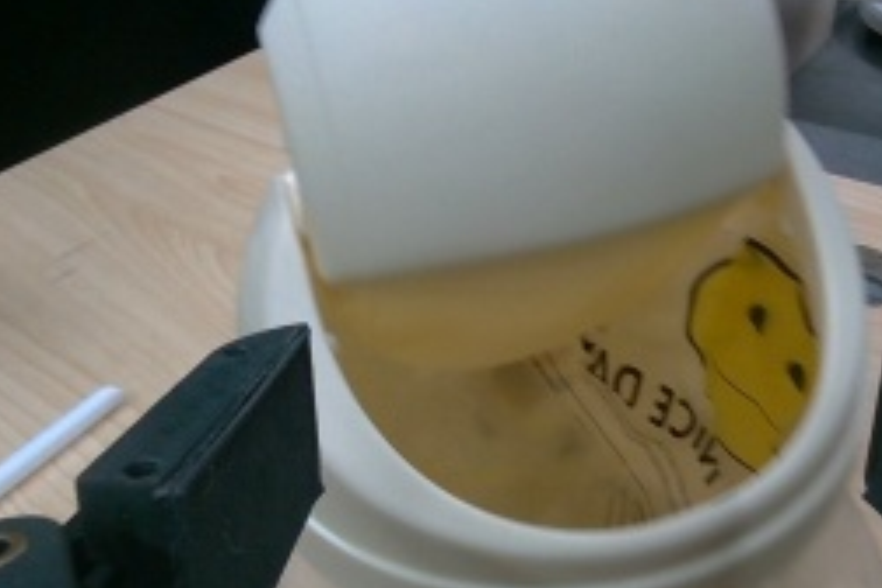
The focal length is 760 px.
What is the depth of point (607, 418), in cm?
25.5
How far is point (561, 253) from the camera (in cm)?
12.6
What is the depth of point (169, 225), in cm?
46.9
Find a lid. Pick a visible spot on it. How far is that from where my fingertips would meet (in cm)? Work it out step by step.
Where the fingertips would meet: pixel (587, 362), depth ≈ 11.2 cm
Lid: pixel (519, 47), depth ≈ 11.1 cm
Forward = object depth - fingertip depth = 11.1 - 11.2 = -0.1 cm
Right of the fingertips ≈ -1.0 cm
Down from the fingertips ≈ -4.6 cm
Distance = √(forward² + right² + down²) = √((-0.1)² + (-1.0)² + (-4.6)²) = 4.7 cm
